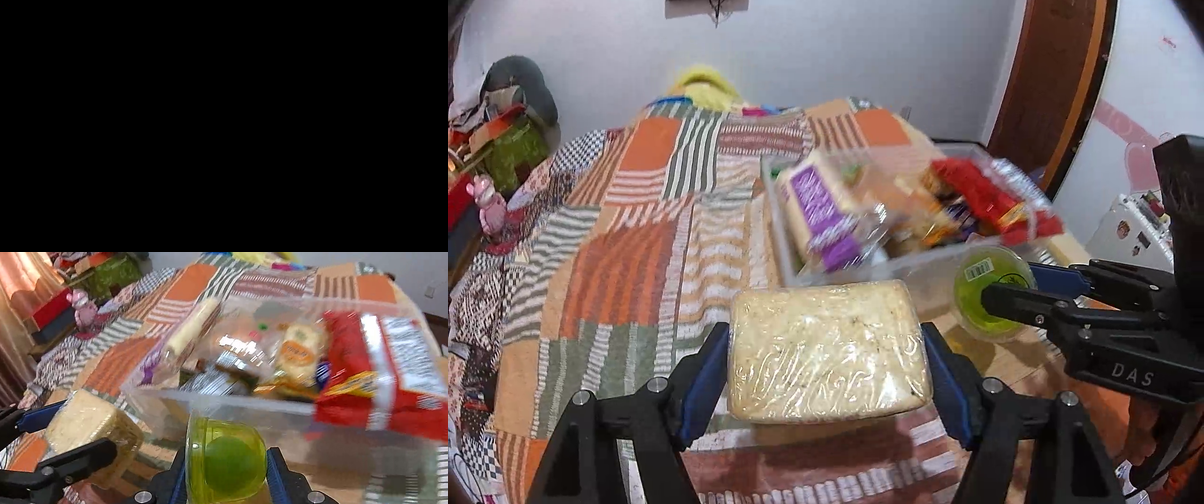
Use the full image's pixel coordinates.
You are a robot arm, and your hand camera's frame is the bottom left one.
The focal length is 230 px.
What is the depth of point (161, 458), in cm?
20.6
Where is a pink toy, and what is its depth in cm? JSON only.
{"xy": [83, 312], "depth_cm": 89.4}
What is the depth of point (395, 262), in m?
0.987
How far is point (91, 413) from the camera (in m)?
0.124
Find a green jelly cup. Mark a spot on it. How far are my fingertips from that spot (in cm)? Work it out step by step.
Where the fingertips would meet: at (228, 462), depth: about 12.9 cm
Green jelly cup: at (226, 460), depth: about 8.9 cm
Ahead = object depth - fingertip depth = 8.9 - 12.9 = -4.0 cm
Right of the fingertips: about -0.1 cm
Down from the fingertips: about -1.2 cm
Distance = sqrt(ahead^2 + right^2 + down^2) = sqrt((-4.0)^2 + (-0.1)^2 + (-1.2)^2) = 4.2 cm
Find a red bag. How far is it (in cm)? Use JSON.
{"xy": [393, 371], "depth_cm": 10.1}
